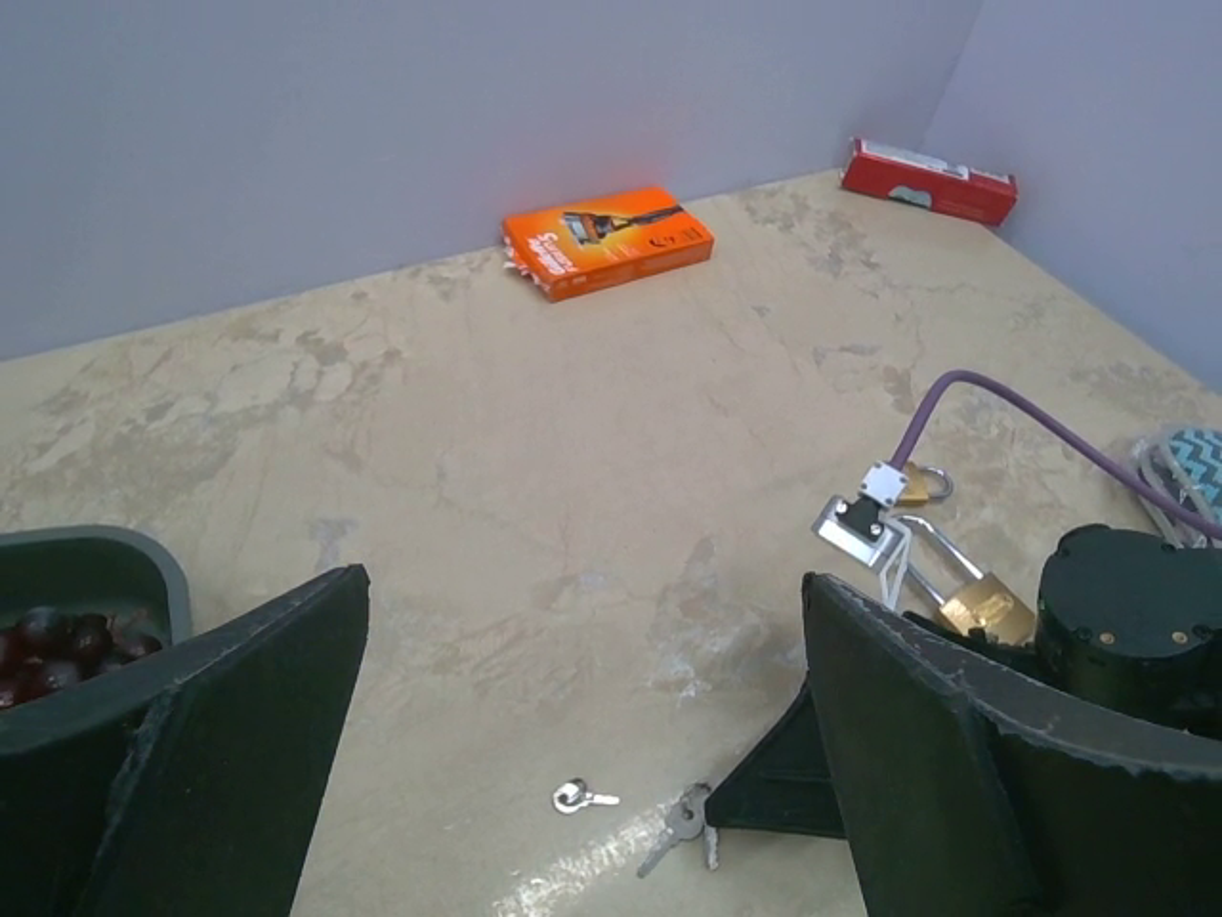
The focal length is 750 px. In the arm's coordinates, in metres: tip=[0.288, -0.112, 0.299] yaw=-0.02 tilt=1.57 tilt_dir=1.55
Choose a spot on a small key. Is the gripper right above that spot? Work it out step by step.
Small key: at (684, 820)
Spot straight below the gripper: (551, 902)
Gap right in the picture ≈ 0.068 m
Gap up in the picture ≈ 0.040 m
Picture right, in the arm's axes = (cos(yaw), sin(yaw)) = (cos(-0.02), sin(-0.02)) = (1.000, -0.020)
Picture up, in the arm's axes = (-sin(yaw), cos(yaw)) = (0.020, 1.000)
Move = gap right × picture right + gap up × picture up = 0.068 × (1.000, -0.020) + 0.040 × (0.020, 1.000) = (0.069, 0.039) m
Goal = tip + move = (0.288, -0.112) + (0.069, 0.039) = (0.357, -0.073) m
Length of the move = √(0.069² + 0.039²) = 0.079 m
Lined up (within 0.02 m)? 0.079 ≥ 0.02, so no
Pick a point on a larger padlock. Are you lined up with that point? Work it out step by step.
Larger padlock: at (986, 606)
Spot straight below the gripper: (551, 902)
Gap right in the picture ≈ 0.275 m
Gap up in the picture ≈ 0.173 m
Picture right, in the arm's axes = (cos(yaw), sin(yaw)) = (cos(-0.02), sin(-0.02)) = (1.000, -0.020)
Picture up, in the arm's axes = (-sin(yaw), cos(yaw)) = (0.020, 1.000)
Move = gap right × picture right + gap up × picture up = 0.275 × (1.000, -0.020) + 0.173 × (0.020, 1.000) = (0.278, 0.167) m
Goal = tip + move = (0.288, -0.112) + (0.278, 0.167) = (0.566, 0.055) m
Length of the move = √(0.278² + 0.167²) = 0.324 m
Lined up (within 0.02 m)? 0.324 ≥ 0.02, so no
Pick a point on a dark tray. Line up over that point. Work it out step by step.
Dark tray: at (79, 568)
Spot straight below the gripper: (551, 902)
Gap right in the picture ≈ -0.264 m
Gap up in the picture ≈ 0.144 m
Picture right, in the arm's axes = (cos(yaw), sin(yaw)) = (cos(-0.02), sin(-0.02)) = (1.000, -0.020)
Picture up, in the arm's axes = (-sin(yaw), cos(yaw)) = (0.020, 1.000)
Move = gap right × picture right + gap up × picture up = -0.264 × (1.000, -0.020) + 0.144 × (0.020, 1.000) = (-0.261, 0.149) m
Goal = tip + move = (0.288, -0.112) + (-0.261, 0.149) = (0.027, 0.037) m
Length of the move = √((-0.261)² + 0.149²) = 0.301 m
Already lined up (within 0.02 m)? 0.301 ≥ 0.02, so no
